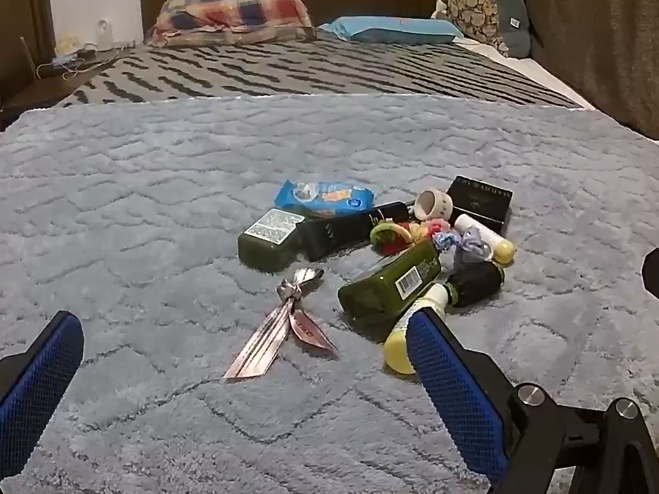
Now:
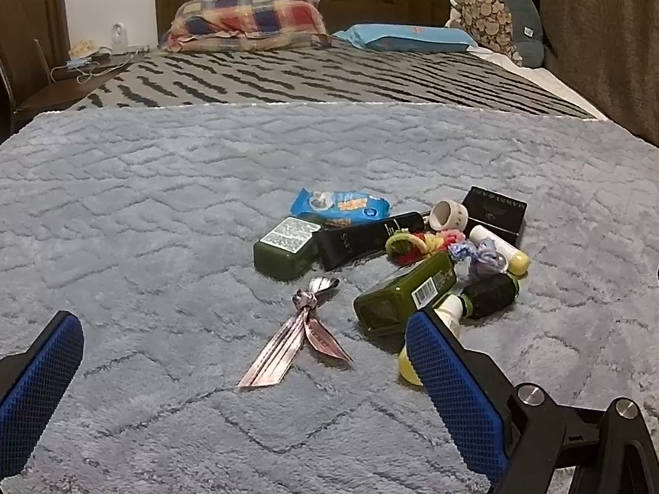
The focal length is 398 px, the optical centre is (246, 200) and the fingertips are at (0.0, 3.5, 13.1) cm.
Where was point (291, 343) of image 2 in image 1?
[276, 334]
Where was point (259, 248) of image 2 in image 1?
[244, 240]
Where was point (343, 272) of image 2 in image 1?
[328, 262]
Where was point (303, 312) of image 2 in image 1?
[288, 303]
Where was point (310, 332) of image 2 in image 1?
[294, 323]
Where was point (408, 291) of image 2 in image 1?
[392, 280]
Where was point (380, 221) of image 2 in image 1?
[364, 212]
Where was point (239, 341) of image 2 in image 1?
[224, 332]
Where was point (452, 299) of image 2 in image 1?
[437, 287]
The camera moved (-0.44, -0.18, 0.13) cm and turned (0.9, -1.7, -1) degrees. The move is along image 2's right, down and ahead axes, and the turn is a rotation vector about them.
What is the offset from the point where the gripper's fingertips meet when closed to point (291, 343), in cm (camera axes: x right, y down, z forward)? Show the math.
Match in image 1: (276, 334)
Lens distortion: small
Without the rotation = (276, 334) rotated by (-0.9, 1.7, 1) degrees = (286, 342)
Parallax in x = 286 - 291 = -5 px, too small to triangulate
Depth by eye ~ 25.7 cm
Right of the camera ~ 3.0 cm
Down from the camera ~ 9.8 cm
From the fingertips = (right, down, depth) - fingertips = (3.0, 9.8, 25.7) - (0.0, 3.5, 13.1) = (3.0, 6.3, 12.6) cm
Between the fingers? no
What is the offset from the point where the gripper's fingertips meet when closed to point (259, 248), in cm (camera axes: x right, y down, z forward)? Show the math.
Match in image 1: (244, 240)
Lens distortion: small
Without the rotation = (244, 240) rotated by (-0.9, 1.7, 1) degrees = (255, 246)
Parallax in x = 255 - 259 = -4 px, too small to triangulate
Depth by eye ~ 32.8 cm
Right of the camera = (x - centre x) * depth / focal length = (259 - 246) * 32.8 / 398 = 1.1 cm
Down from the camera = (y - centre y) * depth / focal length = (248 - 200) * 32.8 / 398 = 4.0 cm
From the fingertips = (right, down, depth) - fingertips = (1.1, 4.0, 32.8) - (0.0, 3.5, 13.1) = (1.1, 0.5, 19.7) cm
Between the fingers? no
